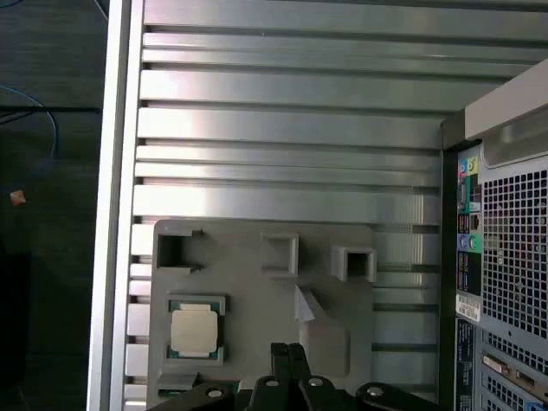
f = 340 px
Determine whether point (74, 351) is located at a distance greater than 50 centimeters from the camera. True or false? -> True
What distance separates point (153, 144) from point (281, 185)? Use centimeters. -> Approximately 14 centimeters
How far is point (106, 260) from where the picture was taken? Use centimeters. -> Approximately 34 centimeters
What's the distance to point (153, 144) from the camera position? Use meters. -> Approximately 0.35 meters
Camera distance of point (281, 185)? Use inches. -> Approximately 14 inches
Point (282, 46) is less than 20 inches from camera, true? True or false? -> True
